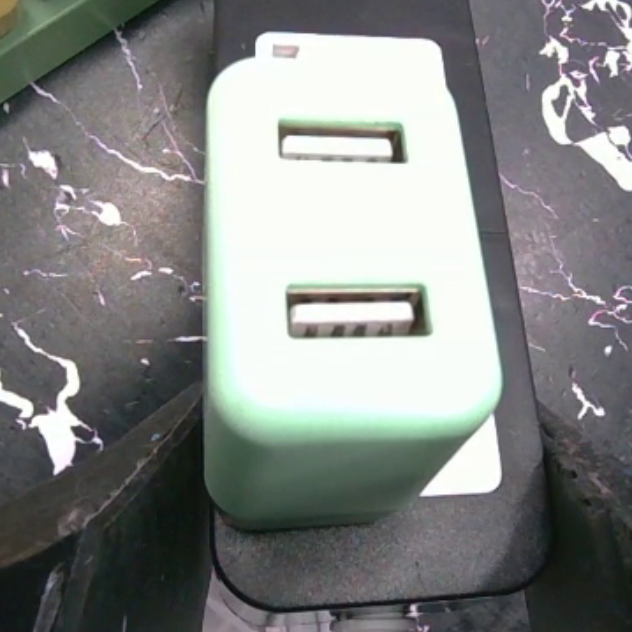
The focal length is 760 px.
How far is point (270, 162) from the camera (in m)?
0.070
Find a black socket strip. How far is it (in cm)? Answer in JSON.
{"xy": [416, 13], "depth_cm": 14.1}
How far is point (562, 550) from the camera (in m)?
0.103
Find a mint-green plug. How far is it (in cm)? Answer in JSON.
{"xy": [351, 323], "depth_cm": 6.7}
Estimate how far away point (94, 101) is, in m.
0.215
